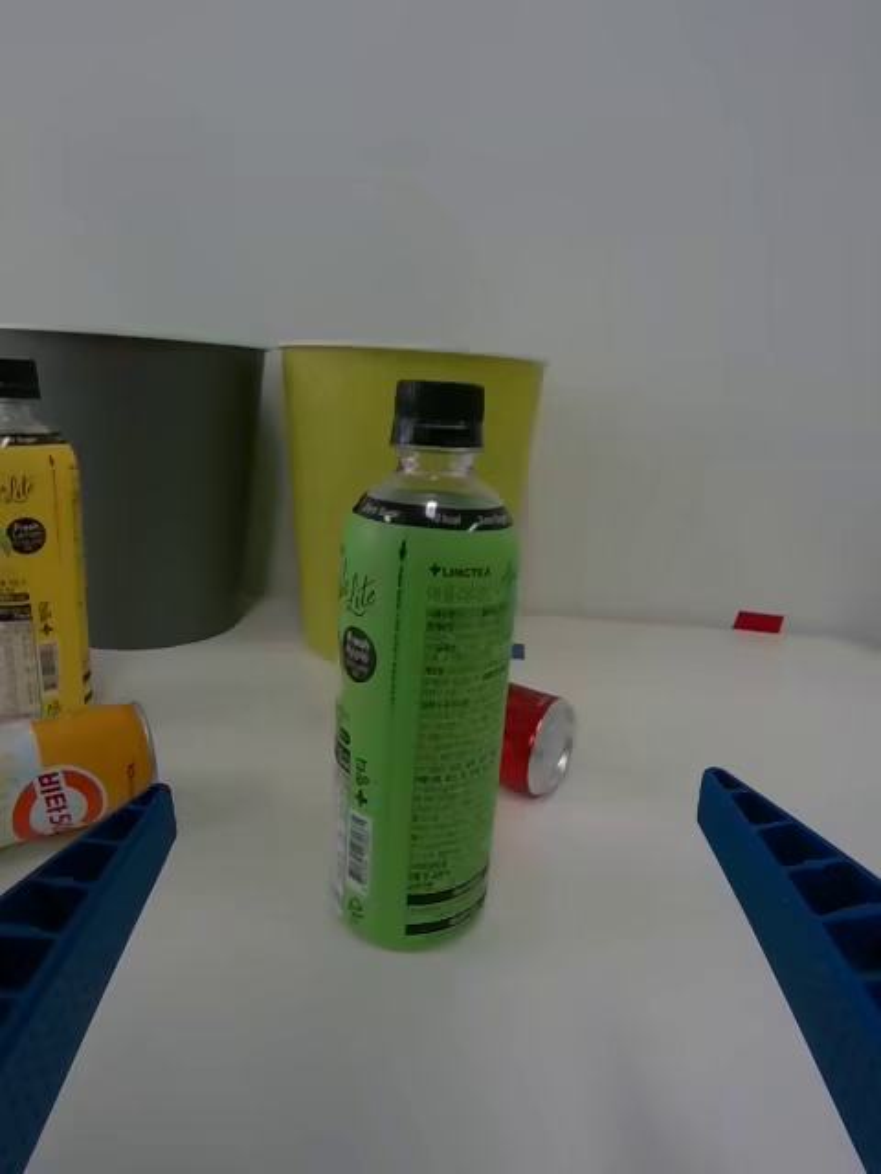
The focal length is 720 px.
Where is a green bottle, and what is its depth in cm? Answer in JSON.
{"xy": [423, 707], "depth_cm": 23.8}
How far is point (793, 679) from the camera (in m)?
0.572
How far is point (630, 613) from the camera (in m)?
0.694
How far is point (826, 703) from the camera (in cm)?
53.1
